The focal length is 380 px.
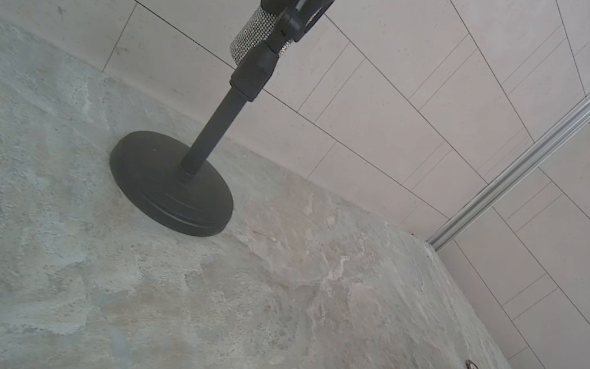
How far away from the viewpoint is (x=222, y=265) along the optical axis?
0.33m

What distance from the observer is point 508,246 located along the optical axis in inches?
30.55

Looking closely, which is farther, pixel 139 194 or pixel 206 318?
pixel 139 194

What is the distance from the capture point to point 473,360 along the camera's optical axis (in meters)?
0.53

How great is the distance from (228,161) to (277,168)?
0.10 metres

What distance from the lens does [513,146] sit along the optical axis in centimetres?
76.0

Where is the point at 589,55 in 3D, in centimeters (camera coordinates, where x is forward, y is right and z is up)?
(66.0, 54.2, 22.2)

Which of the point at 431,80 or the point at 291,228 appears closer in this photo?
the point at 291,228

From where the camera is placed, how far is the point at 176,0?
0.43m

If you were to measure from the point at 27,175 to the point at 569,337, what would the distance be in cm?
83.7

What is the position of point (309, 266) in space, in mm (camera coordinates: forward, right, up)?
(418, 17, -87)

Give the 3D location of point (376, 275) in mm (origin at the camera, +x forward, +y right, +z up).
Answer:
(521, 116, -123)

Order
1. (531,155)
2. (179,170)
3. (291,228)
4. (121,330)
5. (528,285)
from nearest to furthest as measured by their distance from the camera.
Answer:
(121,330)
(179,170)
(291,228)
(528,285)
(531,155)

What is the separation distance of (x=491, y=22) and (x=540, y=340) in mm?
565

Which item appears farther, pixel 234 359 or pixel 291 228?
pixel 291 228

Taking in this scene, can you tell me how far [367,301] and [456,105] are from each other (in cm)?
37.5

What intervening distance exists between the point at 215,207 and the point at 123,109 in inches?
5.14

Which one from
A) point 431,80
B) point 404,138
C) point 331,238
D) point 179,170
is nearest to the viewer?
point 179,170

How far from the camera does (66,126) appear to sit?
1.082 ft

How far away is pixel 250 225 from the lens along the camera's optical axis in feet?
1.31

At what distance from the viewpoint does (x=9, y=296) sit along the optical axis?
0.21 m

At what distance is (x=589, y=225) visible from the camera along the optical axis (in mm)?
680

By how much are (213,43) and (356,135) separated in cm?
24.9
